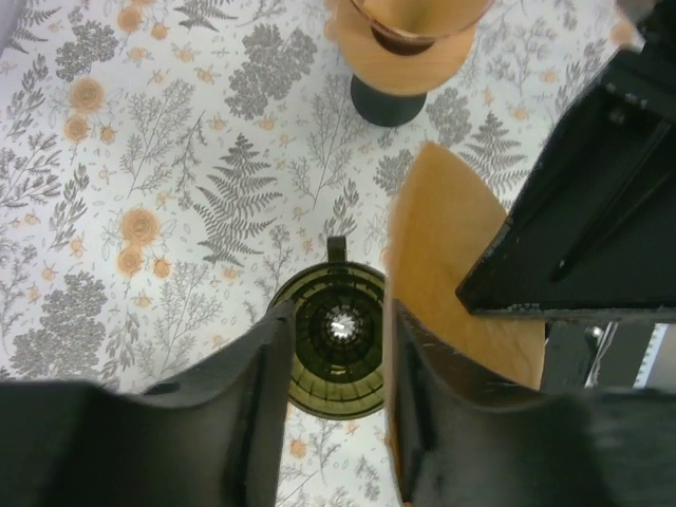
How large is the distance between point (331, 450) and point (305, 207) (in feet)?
0.938

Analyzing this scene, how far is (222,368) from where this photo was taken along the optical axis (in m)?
0.085

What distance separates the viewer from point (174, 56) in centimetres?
49.6

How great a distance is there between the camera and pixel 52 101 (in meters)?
0.492

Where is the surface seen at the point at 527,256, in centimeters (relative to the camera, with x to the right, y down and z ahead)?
(5.6, 0.0, 12.6)

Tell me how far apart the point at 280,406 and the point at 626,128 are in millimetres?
118

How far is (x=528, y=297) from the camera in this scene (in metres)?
0.124

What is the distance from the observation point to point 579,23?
50.1 cm

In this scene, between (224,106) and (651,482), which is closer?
(651,482)

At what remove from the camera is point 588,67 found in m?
0.499

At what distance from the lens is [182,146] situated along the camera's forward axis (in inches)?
19.36

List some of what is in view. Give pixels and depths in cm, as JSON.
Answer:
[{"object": "dripper", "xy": [338, 337], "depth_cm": 35.4}, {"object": "filter", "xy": [449, 264], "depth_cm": 15.4}]

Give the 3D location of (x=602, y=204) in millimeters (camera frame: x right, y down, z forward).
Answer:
(69, -13, 109)

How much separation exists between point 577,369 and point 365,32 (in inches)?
17.00

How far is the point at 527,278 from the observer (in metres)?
0.125

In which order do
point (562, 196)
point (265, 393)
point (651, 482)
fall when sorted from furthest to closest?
point (562, 196), point (265, 393), point (651, 482)

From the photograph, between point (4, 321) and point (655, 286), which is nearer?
point (655, 286)
